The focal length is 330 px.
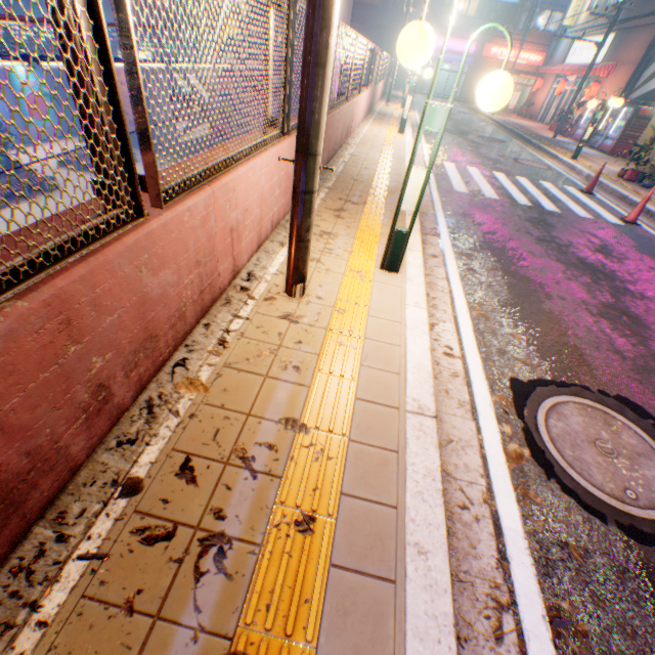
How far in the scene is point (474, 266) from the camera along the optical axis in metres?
4.86

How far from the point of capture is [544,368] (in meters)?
3.28

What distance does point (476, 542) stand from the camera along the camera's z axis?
6.36ft

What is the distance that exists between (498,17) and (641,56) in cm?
2639

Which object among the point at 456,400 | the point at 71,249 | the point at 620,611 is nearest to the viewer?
the point at 71,249

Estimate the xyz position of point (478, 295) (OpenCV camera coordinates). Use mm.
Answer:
(1948, -416, 4227)

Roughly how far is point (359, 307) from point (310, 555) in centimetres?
216

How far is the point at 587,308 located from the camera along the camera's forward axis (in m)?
4.38

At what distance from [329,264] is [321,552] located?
2900 millimetres

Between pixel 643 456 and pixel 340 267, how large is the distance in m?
3.18

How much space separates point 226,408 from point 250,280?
1533 mm

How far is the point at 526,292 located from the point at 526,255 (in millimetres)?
1385

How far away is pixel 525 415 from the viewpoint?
278 cm

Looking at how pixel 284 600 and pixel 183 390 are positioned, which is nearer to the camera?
pixel 284 600

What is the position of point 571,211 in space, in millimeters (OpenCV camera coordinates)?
(6021, -2865, 8078)

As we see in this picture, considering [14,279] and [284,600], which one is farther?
[284,600]

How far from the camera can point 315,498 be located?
5.89ft

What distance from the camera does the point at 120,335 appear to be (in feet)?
5.83

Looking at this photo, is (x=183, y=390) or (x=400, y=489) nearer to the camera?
(x=400, y=489)

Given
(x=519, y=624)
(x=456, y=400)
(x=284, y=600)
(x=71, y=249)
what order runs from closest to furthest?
1. (x=71, y=249)
2. (x=284, y=600)
3. (x=519, y=624)
4. (x=456, y=400)

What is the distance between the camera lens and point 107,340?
1692 millimetres

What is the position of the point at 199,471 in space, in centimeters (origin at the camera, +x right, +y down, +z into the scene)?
(-72, 80, 183)

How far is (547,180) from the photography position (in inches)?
415
